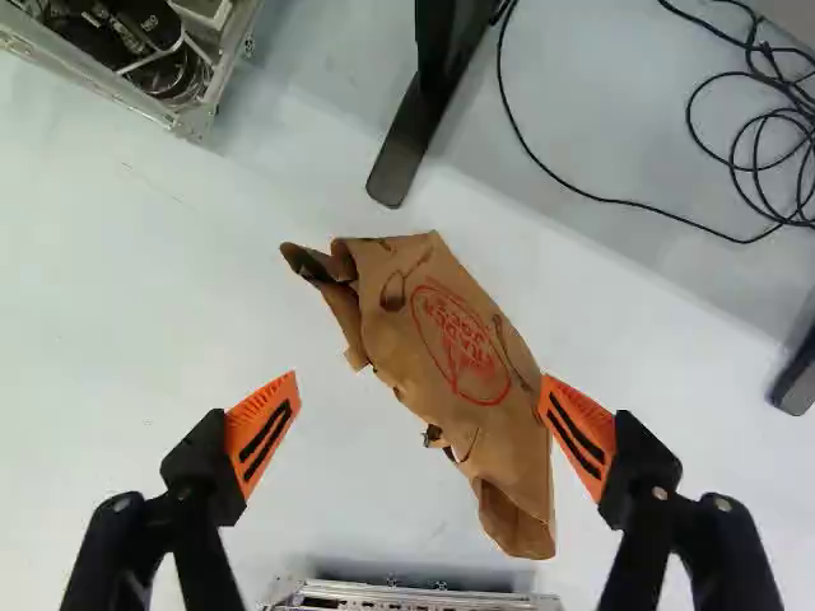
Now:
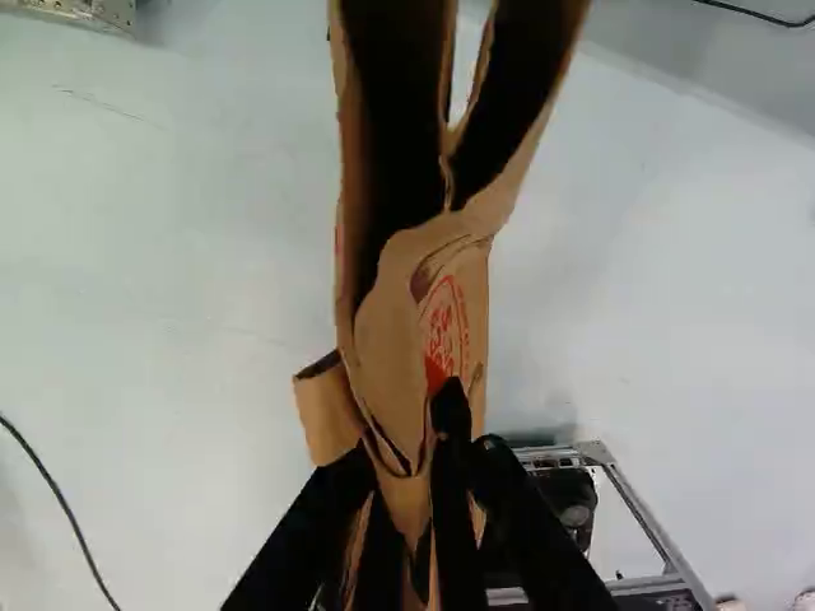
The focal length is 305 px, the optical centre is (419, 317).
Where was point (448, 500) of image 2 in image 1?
on the gripper
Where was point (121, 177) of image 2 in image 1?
[148, 247]
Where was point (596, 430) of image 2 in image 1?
[555, 582]
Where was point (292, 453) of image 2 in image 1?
hidden
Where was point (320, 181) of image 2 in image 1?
hidden
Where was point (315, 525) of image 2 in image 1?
on the gripper
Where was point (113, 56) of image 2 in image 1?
[178, 153]
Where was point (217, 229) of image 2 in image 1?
[221, 310]
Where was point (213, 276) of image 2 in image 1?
[202, 351]
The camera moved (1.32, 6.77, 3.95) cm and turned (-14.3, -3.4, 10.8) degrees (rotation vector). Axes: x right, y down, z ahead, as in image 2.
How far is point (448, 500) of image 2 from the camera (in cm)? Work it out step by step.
In image 1: it moves with the camera, so can't triangulate
Depth ≈ 10.2 cm
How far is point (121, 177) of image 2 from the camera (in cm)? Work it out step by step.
In image 1: (148, 247)
Lens distortion: too large to triangulate
Depth ≈ 51.0 cm
